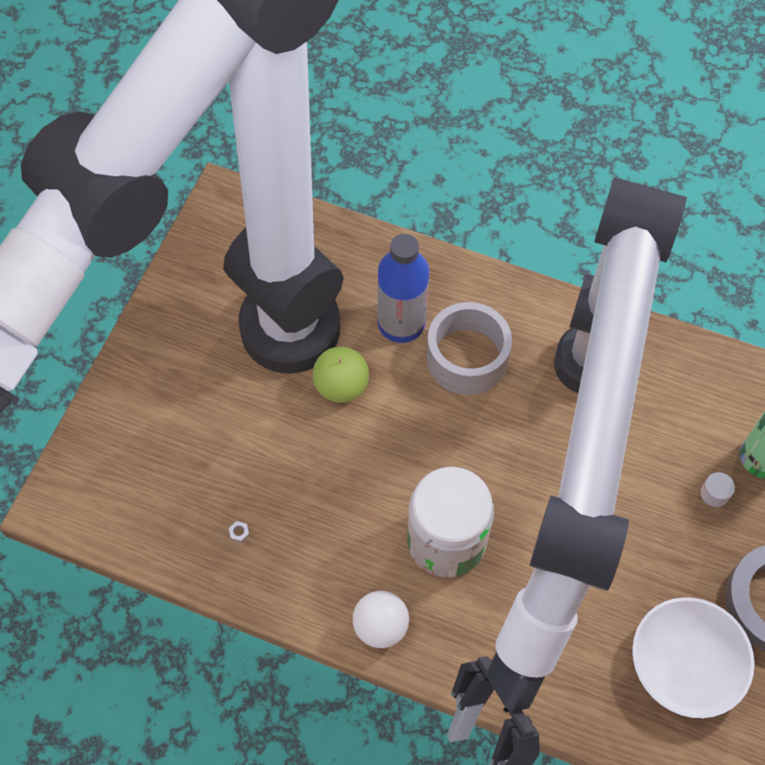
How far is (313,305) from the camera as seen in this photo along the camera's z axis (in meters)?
1.275

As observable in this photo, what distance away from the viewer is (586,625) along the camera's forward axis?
1.242 meters

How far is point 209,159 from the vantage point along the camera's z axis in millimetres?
2656

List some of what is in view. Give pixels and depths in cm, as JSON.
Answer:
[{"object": "bowl", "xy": [693, 657], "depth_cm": 122.4}, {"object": "ball", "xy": [380, 619], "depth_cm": 118.7}]

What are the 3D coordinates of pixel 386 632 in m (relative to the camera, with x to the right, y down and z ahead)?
(0.004, 0.247, 1.188)

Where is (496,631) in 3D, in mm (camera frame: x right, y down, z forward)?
(118, 257, 1238)

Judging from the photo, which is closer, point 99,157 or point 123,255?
point 99,157

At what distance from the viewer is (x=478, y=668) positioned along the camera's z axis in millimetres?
1075

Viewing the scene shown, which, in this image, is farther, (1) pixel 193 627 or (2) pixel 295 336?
(1) pixel 193 627

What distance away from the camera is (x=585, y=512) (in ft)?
3.107

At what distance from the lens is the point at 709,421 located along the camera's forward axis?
4.418 feet

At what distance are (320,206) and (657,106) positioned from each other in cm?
149.6

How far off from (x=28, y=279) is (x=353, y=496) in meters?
0.452

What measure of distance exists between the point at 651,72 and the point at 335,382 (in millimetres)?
1765

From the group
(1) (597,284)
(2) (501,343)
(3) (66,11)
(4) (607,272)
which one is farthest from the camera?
(3) (66,11)

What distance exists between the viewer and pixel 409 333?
4.503ft

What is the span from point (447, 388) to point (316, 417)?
151mm

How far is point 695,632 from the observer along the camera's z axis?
1.234 meters
